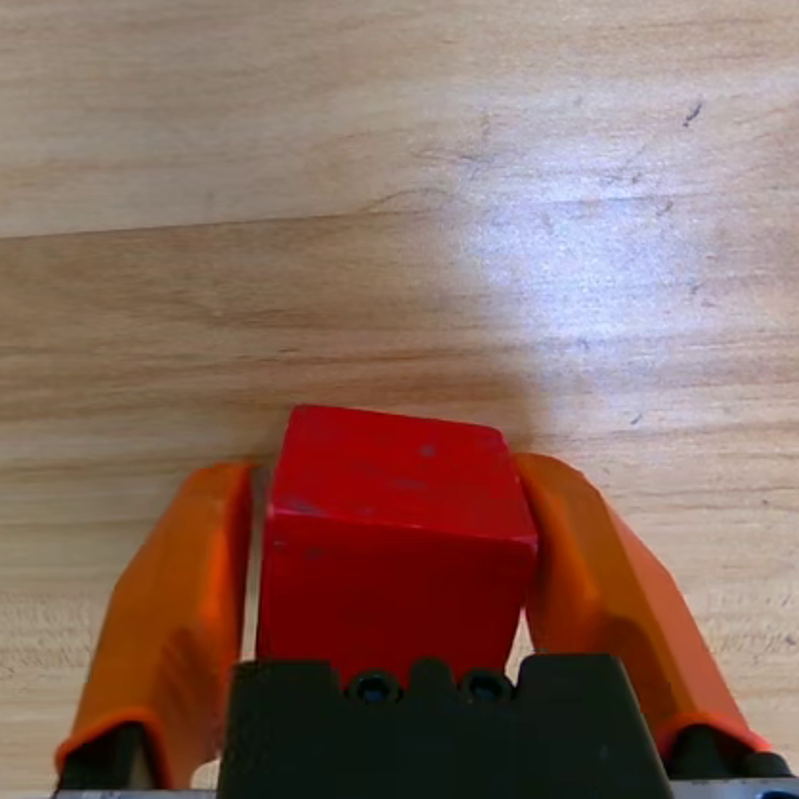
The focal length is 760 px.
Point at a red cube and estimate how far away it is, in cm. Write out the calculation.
Position in the image: (400, 543)
Edges: (264, 536), (535, 566)
Size in the image = √((535 - 264)² + (566 - 536)²) = 273 px
Actual size ≈ 4.0 cm
Distance from the camera = focal length × actual size / size in the image = 760 × 4.0 / 273 = 11.1 cm
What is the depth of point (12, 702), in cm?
18.2
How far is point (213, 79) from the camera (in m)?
0.121
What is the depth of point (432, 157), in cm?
12.5
